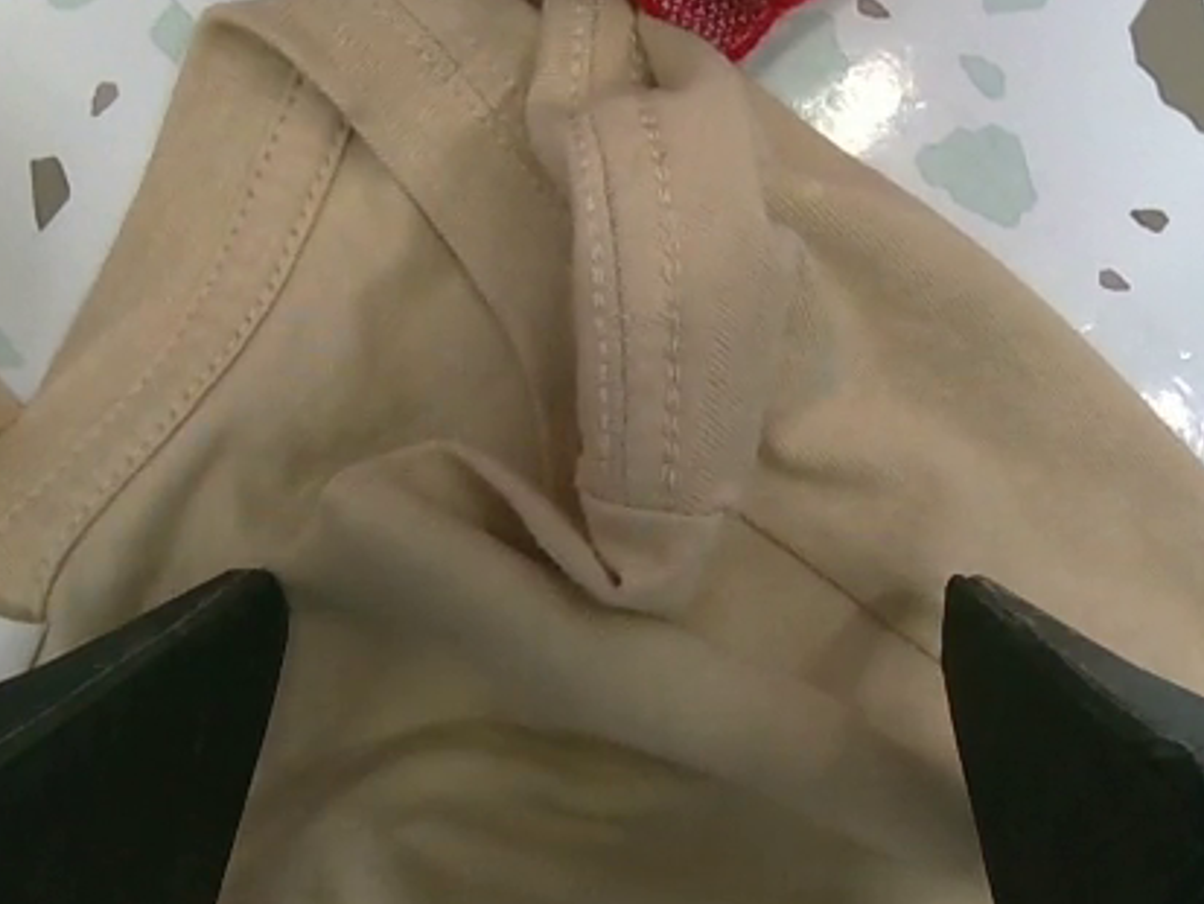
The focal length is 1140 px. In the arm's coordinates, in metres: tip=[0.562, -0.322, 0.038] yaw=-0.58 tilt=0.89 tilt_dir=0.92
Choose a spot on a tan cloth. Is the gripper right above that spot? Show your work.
Tan cloth: at (610, 415)
Spot straight below the gripper: (606, 588)
Error right in the image ≈ 0.000 m
Error up in the image ≈ 0.024 m
Image right, in the arm's axes = (cos(yaw), sin(yaw)) = (cos(-0.58), sin(-0.58)) = (0.836, -0.548)
Image up, in the arm's axes = (-sin(yaw), cos(yaw)) = (0.548, 0.836)
Move = error right · image right + error up · image up = 0.000 · (0.836, -0.548) + 0.024 · (0.548, 0.836) = (0.013, 0.020) m
New position = tip + move = (0.562, -0.322) + (0.013, 0.020) = (0.575, -0.302) m
Length of the move = √(0.013² + 0.020²) = 0.024 m
Lined up (within 0.02 m)? 0.024 ≥ 0.02, so no
